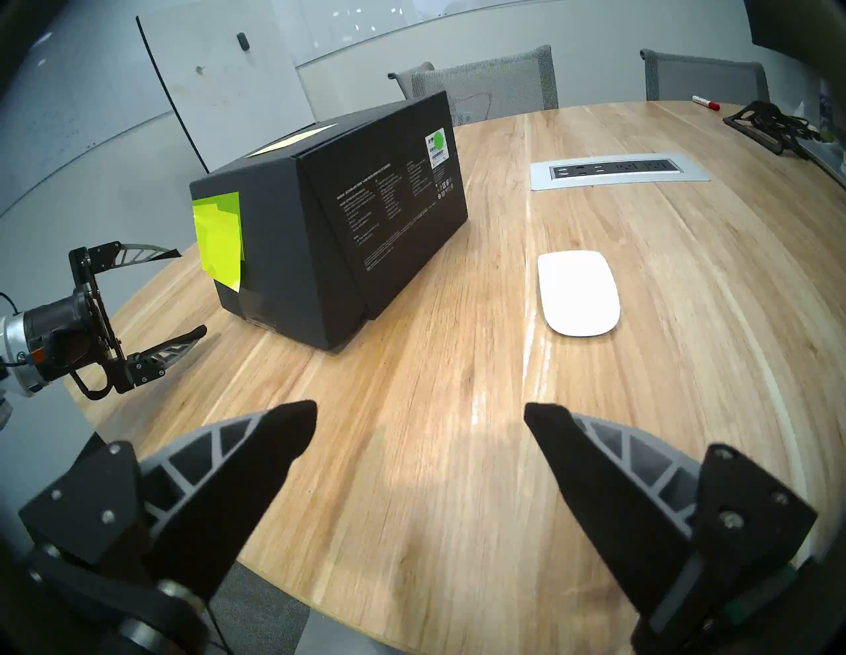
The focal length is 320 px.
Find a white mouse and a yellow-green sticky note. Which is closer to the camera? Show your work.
White mouse: pixel (580, 298), depth: about 24.7 cm
Yellow-green sticky note: pixel (215, 215), depth: about 30.5 cm
Comparison: 24.7 < 30.5
Answer: white mouse
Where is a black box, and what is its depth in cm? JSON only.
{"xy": [348, 208], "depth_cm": 25.4}
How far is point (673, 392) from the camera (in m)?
0.177
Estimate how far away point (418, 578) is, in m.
0.143
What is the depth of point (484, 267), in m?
0.327
